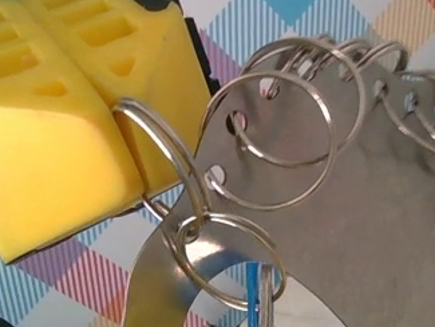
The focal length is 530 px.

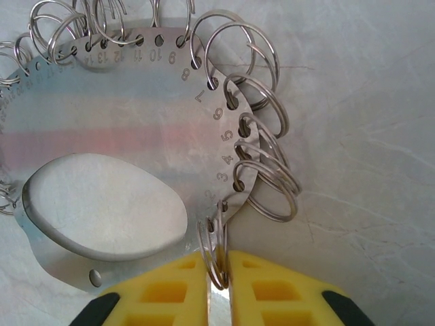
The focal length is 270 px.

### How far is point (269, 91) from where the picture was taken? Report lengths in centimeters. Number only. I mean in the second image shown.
8.0

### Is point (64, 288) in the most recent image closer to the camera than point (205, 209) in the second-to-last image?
no

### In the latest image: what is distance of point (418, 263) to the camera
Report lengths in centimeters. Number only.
6.8

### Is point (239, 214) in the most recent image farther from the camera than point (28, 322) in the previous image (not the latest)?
no

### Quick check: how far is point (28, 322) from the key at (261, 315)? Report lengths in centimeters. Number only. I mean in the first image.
82.5

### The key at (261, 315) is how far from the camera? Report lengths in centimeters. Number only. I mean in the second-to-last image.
8.0

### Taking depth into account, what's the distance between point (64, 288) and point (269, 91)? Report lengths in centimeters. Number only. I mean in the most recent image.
15.2

